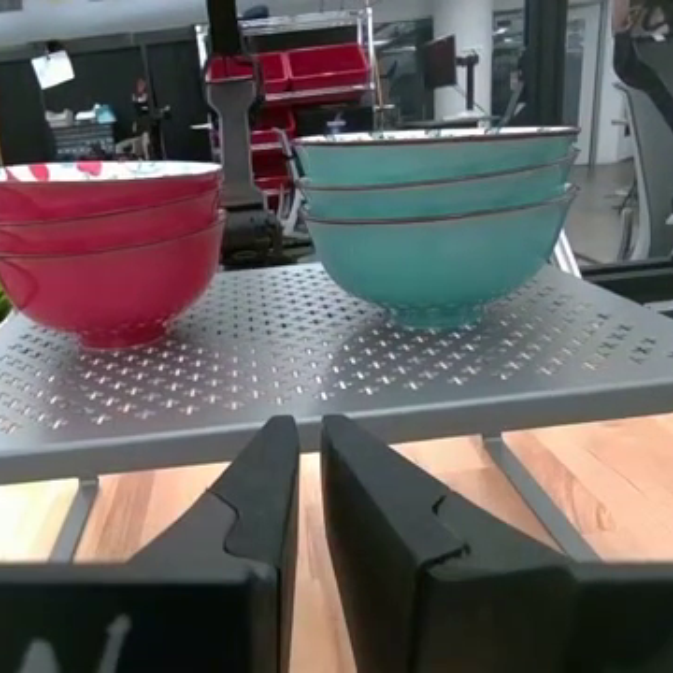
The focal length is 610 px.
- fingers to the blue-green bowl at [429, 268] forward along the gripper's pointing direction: 13.4cm.
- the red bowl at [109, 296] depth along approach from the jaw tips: 14.7cm.
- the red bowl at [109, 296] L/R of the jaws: Left.
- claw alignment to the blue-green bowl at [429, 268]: 5.6cm right / 0.2cm up.
